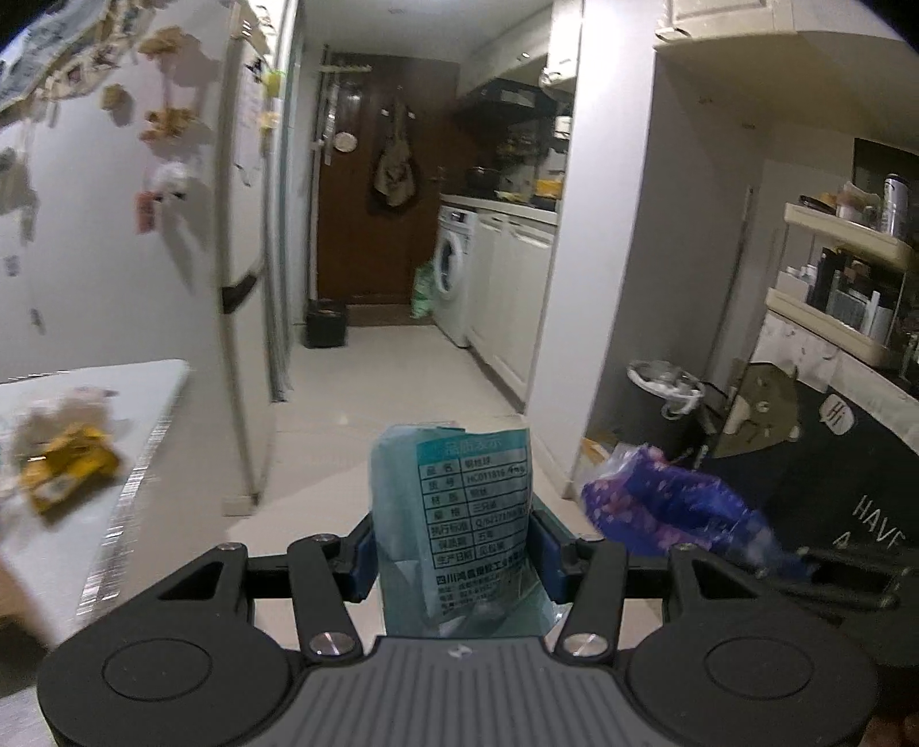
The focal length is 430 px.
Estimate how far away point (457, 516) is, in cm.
11.9
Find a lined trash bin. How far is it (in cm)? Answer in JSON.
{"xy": [661, 402], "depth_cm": 111.0}
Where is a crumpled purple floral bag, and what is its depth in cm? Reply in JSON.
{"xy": [672, 506], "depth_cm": 20.3}
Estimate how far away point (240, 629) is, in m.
0.059
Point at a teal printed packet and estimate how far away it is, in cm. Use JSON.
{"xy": [460, 518], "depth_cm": 11.9}
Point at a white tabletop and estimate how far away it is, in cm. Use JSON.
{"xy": [144, 402], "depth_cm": 36.4}
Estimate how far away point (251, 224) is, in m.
1.072
